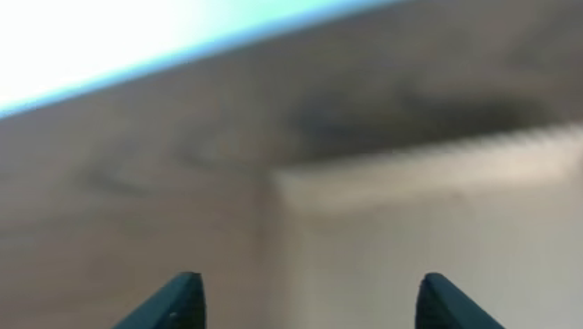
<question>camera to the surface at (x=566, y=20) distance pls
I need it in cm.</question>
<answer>38.2cm</answer>
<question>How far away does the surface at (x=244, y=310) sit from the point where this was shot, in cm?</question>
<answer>35.0cm</answer>
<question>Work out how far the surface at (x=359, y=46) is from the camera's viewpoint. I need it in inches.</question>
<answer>16.1in</answer>
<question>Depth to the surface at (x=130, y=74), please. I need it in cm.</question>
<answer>44.4cm</answer>
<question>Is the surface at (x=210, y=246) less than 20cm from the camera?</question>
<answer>no</answer>
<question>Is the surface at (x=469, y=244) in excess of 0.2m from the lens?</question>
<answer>yes</answer>
